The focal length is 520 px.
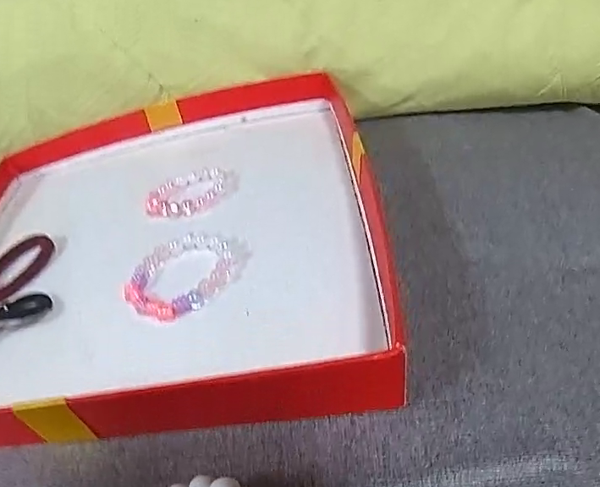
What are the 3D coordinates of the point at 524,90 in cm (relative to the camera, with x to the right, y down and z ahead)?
(17.0, -12.5, 36.1)

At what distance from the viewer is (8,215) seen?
0.355 metres

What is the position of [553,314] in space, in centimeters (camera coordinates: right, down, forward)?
(11.1, 2.3, 20.7)

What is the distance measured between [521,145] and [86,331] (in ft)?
0.971

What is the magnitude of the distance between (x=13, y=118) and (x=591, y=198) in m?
0.418

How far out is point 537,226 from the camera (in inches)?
10.17

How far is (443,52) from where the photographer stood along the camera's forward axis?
13.80 inches

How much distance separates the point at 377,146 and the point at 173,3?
0.184 meters

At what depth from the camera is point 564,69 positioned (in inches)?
13.66

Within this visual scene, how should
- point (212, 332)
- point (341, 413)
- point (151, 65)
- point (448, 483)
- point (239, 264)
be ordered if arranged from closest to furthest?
point (448, 483), point (341, 413), point (212, 332), point (239, 264), point (151, 65)

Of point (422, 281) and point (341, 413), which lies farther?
point (422, 281)

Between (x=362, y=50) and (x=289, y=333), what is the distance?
0.238 m

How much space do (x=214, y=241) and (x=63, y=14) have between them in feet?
0.836

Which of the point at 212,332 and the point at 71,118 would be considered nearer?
the point at 212,332

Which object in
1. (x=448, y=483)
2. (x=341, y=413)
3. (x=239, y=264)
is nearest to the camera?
(x=448, y=483)

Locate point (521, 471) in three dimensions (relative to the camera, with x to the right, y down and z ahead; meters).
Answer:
(0.076, 0.068, 0.149)

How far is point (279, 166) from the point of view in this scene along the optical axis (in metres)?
0.315

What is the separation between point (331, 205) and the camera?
0.899ft

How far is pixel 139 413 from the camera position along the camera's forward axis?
0.168 m

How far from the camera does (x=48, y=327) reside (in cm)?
23.6

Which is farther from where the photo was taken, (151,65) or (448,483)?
(151,65)

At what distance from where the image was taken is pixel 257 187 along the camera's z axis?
0.300 metres

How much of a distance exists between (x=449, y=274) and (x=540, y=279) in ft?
0.144
